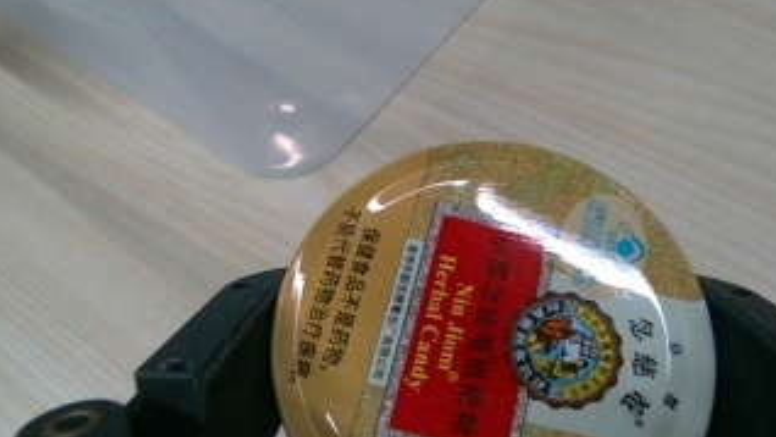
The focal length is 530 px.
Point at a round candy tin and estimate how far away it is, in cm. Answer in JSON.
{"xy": [496, 340], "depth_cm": 7.0}
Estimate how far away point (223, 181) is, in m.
0.195
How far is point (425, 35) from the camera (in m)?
0.224
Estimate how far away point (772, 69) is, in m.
0.216
